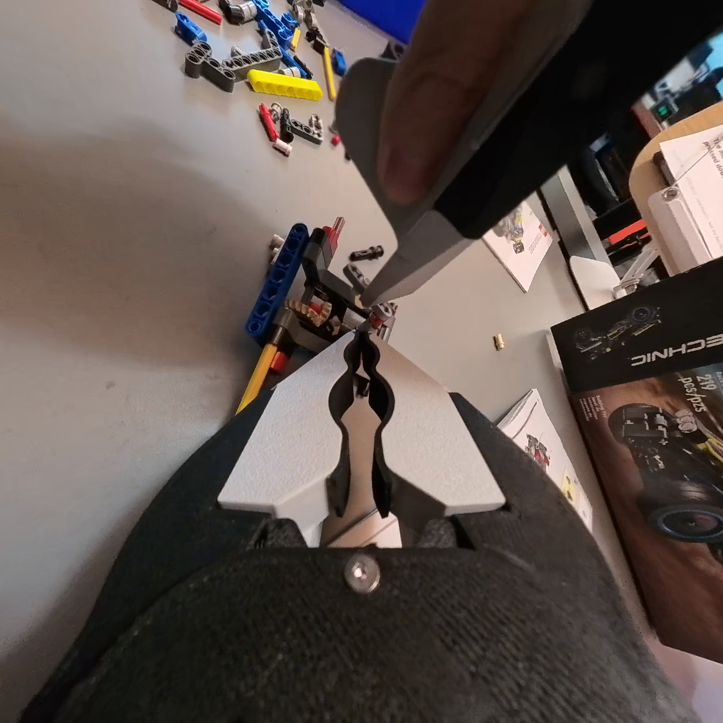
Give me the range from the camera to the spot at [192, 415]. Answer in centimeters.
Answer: approx. 11.9cm
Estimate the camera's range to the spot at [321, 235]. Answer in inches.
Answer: approx. 5.2in
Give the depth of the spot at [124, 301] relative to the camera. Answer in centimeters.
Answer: approx. 11.9cm
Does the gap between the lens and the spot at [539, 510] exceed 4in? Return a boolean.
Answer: false
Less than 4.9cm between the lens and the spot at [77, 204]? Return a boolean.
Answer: false
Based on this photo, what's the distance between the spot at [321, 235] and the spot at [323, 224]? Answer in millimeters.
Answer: approx. 64mm
